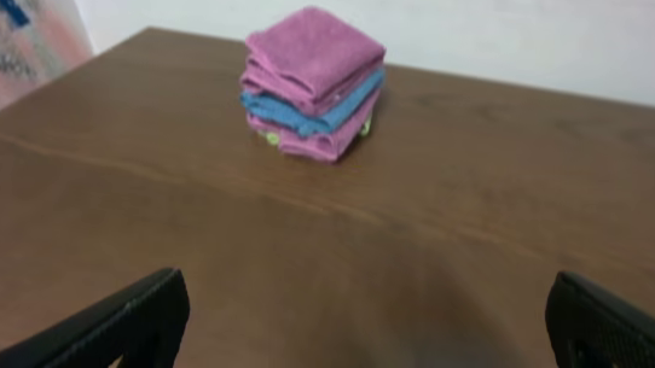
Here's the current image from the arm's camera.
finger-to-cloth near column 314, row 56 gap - 14.3 inches
